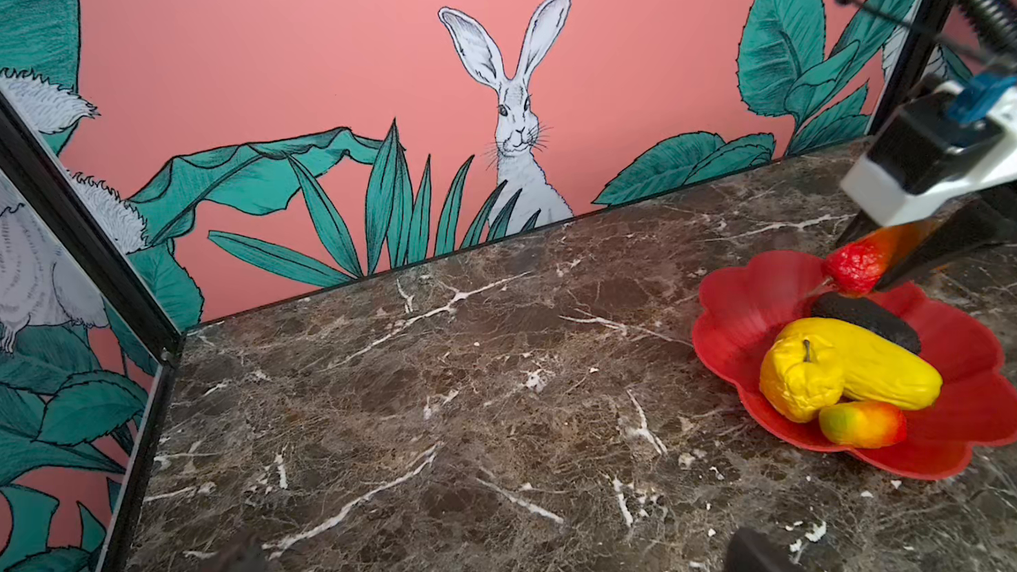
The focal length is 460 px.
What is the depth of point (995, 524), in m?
0.355
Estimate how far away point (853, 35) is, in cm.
72.4
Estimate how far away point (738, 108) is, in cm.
73.7
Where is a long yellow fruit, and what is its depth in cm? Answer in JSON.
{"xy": [889, 373], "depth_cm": 40.6}
